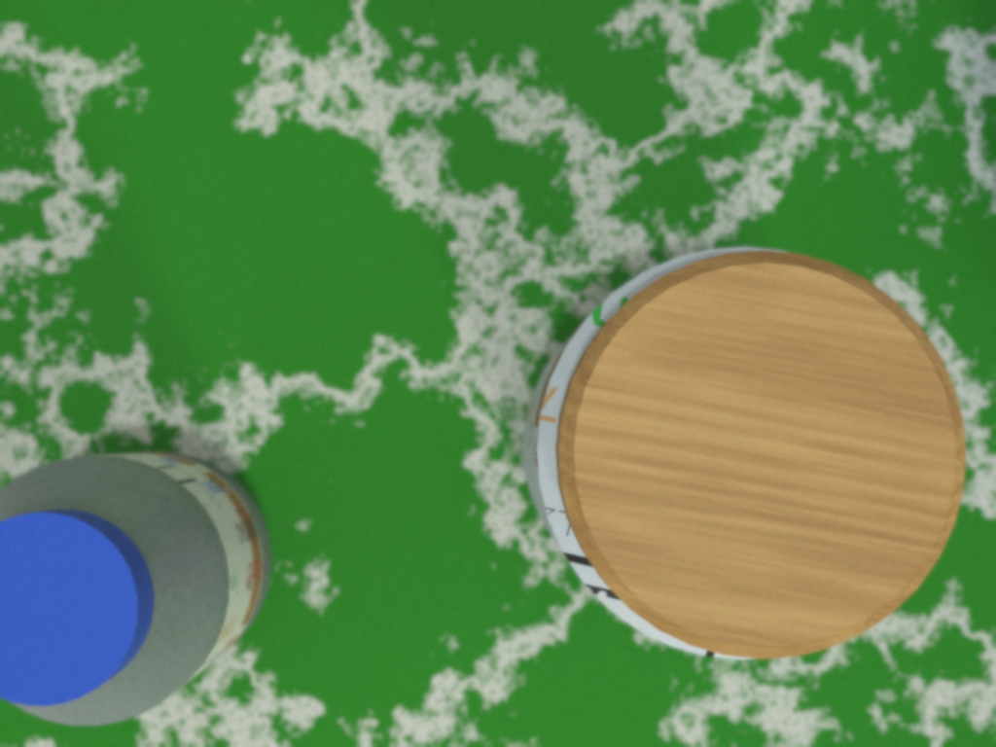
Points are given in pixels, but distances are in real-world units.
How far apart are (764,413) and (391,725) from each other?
156mm

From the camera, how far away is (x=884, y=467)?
23.8 centimetres

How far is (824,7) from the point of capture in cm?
37.0

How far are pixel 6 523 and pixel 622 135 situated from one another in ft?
0.539

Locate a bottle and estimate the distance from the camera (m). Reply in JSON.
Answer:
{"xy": [123, 581], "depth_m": 0.265}

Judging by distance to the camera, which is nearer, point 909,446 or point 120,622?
point 909,446

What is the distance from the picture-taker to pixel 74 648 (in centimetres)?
26.5

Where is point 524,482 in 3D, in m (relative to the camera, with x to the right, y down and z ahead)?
(0.006, 0.023, 0.366)

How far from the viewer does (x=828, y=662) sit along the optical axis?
1.198ft

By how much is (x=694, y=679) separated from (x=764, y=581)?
0.133m

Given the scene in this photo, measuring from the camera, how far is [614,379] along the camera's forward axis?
0.782 feet

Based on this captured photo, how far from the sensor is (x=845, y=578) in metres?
0.238

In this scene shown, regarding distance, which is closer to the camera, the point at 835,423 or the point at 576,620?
the point at 835,423

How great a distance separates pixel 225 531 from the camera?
312 mm

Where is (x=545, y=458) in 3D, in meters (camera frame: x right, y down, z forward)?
(0.007, 0.013, 0.257)

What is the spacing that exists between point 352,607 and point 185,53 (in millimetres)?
125

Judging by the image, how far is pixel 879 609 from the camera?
0.238 m
